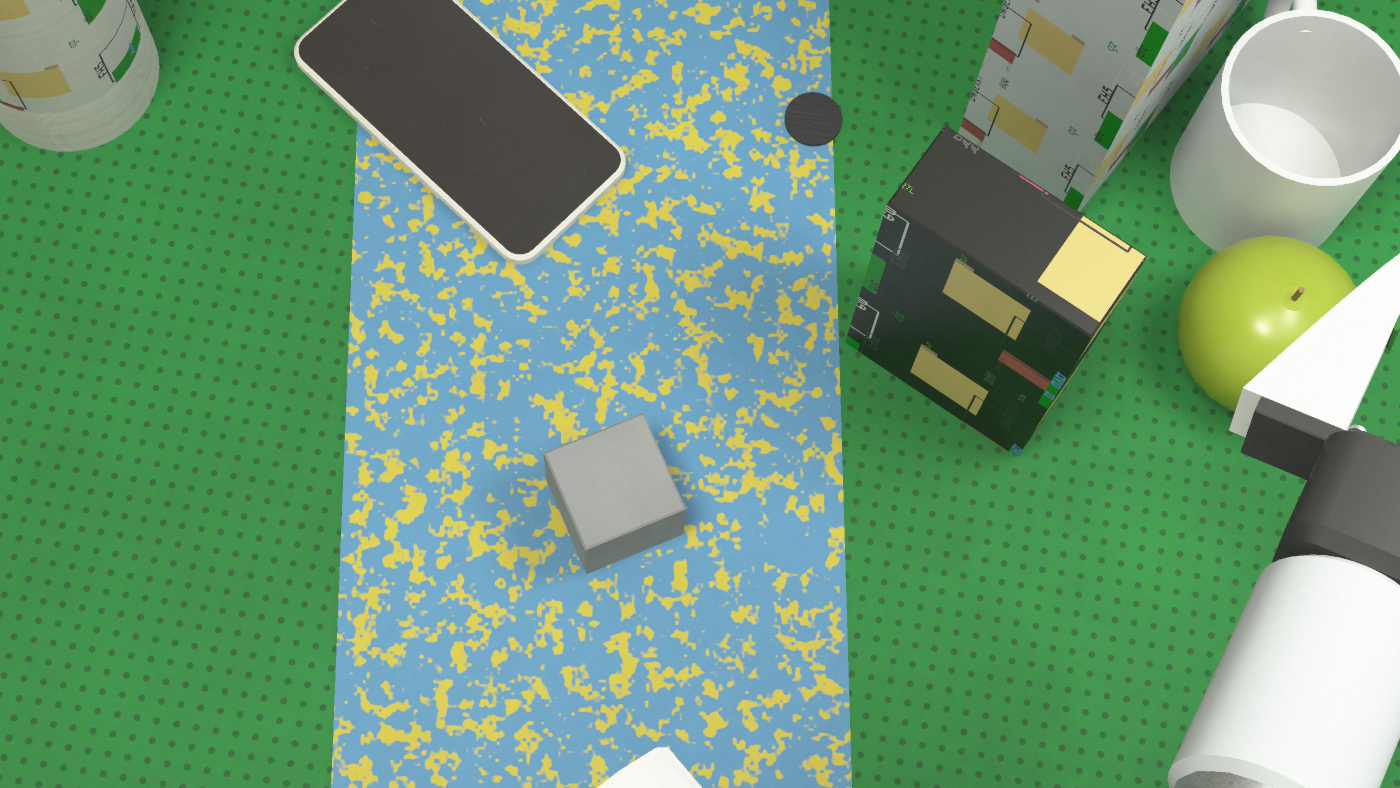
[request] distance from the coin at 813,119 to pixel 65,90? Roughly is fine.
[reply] roughly 317 millimeters
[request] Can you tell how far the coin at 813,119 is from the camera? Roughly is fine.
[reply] roughly 996 millimeters
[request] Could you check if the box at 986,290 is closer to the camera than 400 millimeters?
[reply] no
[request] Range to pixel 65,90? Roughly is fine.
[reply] roughly 928 millimeters
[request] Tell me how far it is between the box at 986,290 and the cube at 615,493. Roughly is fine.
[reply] roughly 173 millimeters
